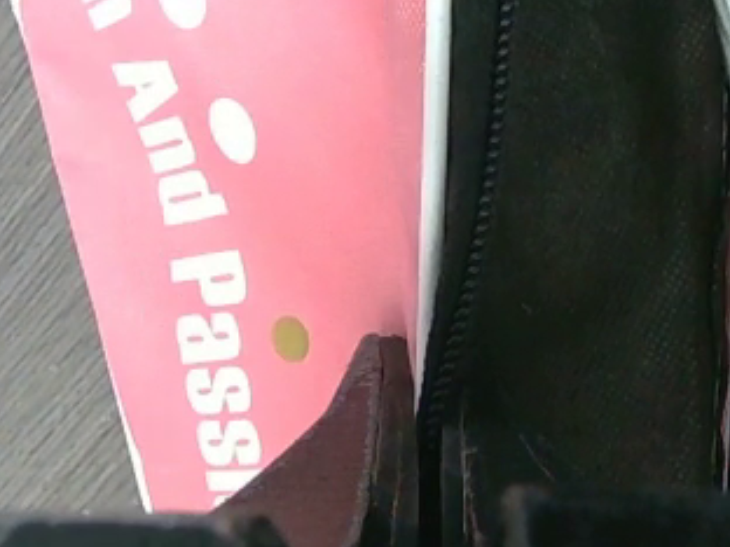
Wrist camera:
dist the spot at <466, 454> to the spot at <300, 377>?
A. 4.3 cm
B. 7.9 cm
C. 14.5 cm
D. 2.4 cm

B. 7.9 cm

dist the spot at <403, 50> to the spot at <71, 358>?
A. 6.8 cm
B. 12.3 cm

B. 12.3 cm

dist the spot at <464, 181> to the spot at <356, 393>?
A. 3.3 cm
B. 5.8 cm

A. 3.3 cm

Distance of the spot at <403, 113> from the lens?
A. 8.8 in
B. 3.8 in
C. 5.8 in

C. 5.8 in

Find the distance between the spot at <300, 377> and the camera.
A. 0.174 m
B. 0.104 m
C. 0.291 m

A. 0.174 m

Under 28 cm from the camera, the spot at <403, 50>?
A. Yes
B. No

A. Yes

